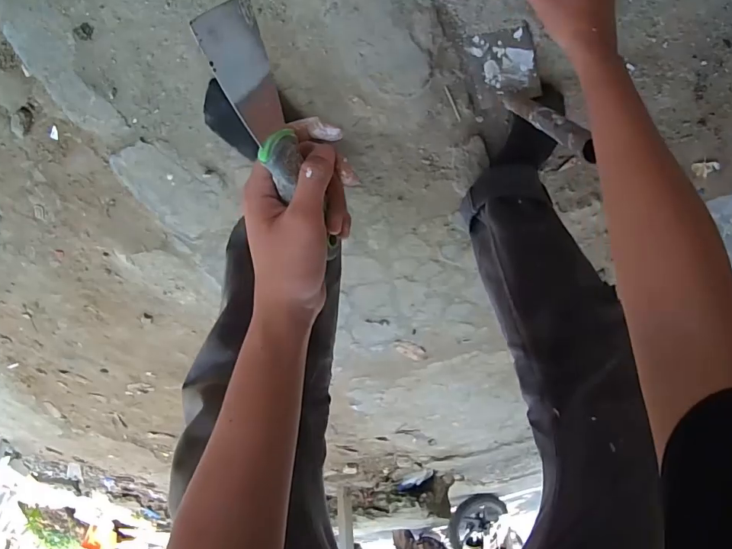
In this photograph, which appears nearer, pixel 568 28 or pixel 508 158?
pixel 568 28

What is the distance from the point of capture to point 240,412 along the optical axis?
0.292 m

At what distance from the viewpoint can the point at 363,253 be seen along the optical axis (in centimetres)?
81.2

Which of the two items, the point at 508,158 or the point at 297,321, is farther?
the point at 508,158

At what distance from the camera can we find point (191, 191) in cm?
67.8

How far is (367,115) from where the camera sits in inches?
24.41

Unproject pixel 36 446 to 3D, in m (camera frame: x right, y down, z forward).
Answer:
(-1.415, 0.746, 1.542)

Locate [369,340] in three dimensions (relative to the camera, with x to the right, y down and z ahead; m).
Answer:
(0.007, 0.143, 1.006)

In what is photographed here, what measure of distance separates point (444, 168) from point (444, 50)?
0.189m

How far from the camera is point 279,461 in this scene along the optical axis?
306mm

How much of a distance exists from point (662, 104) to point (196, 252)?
849 millimetres

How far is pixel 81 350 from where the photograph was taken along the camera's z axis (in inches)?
41.85

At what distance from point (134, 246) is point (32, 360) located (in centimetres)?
71.8

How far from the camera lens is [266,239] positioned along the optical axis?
306mm

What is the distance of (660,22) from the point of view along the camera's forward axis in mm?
533

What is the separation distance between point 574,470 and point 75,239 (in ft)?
2.894

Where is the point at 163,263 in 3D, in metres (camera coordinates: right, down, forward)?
(-0.375, -0.018, 0.811)

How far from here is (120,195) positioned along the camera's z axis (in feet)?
2.309

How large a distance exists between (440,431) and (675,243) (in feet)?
4.376

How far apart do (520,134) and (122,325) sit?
0.908 m
